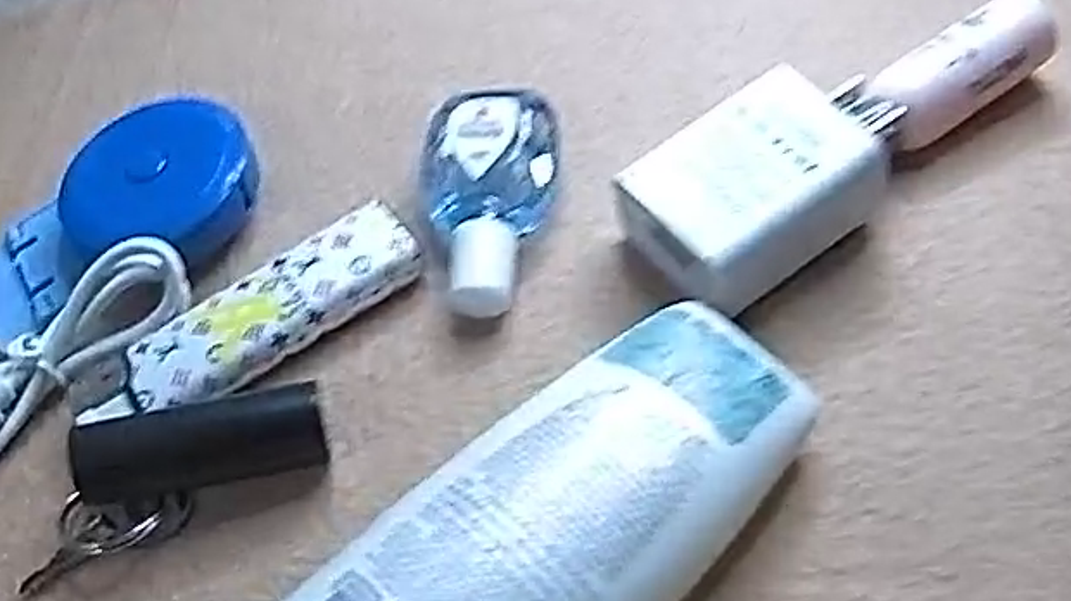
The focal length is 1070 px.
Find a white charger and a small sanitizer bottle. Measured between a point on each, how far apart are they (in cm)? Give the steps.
White charger: at (755, 190), depth ≈ 20.6 cm
Small sanitizer bottle: at (487, 173), depth ≈ 22.6 cm
Difference in the image plane ≈ 5.4 cm
Depth difference = 22.6 - 20.6 = 2.0 cm
Distance = √(difference in the image plane² + depth difference²) = √(5.4² + 2.0²) = 5.8 cm
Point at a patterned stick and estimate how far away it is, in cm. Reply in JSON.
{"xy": [280, 311], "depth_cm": 22.0}
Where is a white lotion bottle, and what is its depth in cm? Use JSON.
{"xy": [505, 579], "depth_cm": 16.7}
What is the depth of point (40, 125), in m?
0.28
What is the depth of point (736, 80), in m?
0.26
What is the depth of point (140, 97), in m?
0.28
